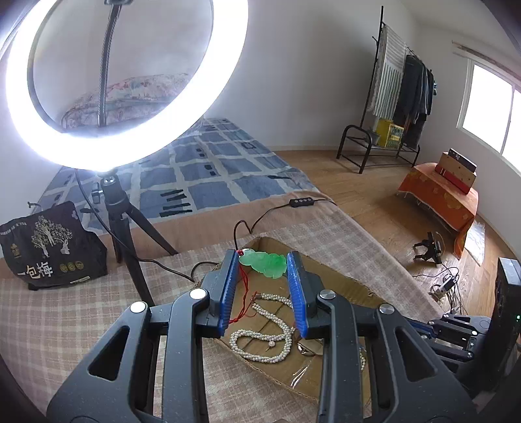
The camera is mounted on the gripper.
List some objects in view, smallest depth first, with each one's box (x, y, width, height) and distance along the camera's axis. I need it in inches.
cardboard box: [217, 237, 169, 169], 7.3 in
black tripod: [101, 170, 77, 137], 7.5 in
floral pillow: [61, 73, 142, 62], 25.0 in
striped towel: [369, 25, 37, 95], 46.0 in
yellow box: [376, 119, 28, 30], 65.3 in

